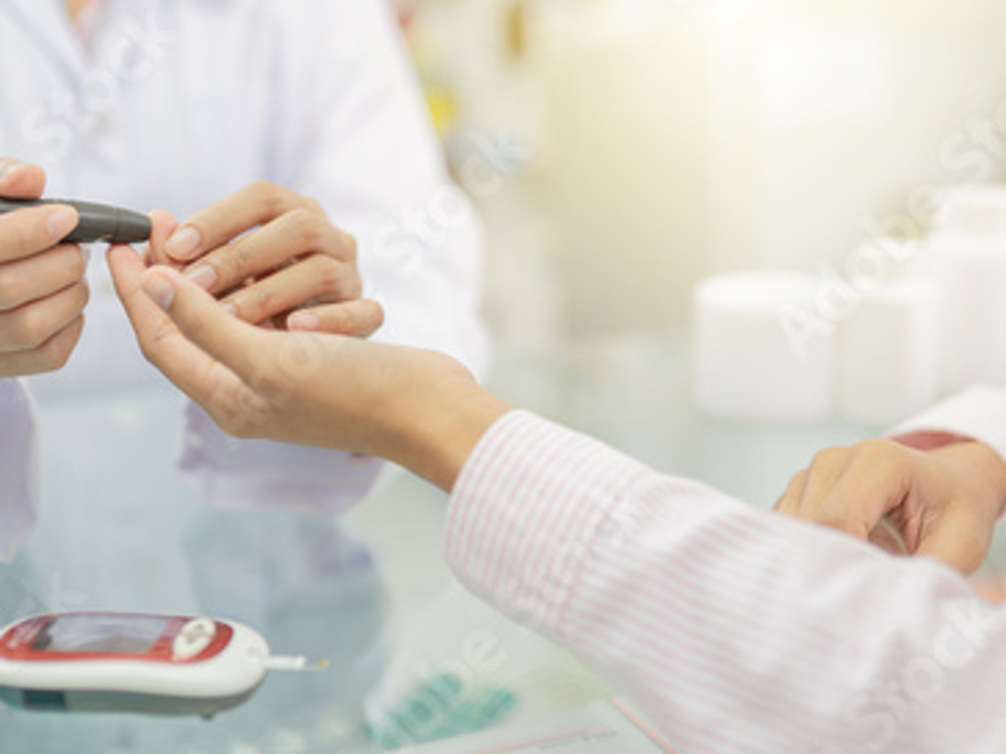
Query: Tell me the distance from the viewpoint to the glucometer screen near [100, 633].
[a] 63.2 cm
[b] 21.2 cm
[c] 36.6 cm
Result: a
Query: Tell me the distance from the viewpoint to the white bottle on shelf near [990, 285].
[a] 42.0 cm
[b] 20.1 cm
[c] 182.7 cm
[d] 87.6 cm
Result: d
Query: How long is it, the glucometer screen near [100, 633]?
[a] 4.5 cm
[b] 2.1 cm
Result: a
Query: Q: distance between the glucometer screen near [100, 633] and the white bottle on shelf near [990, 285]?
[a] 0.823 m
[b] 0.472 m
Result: b
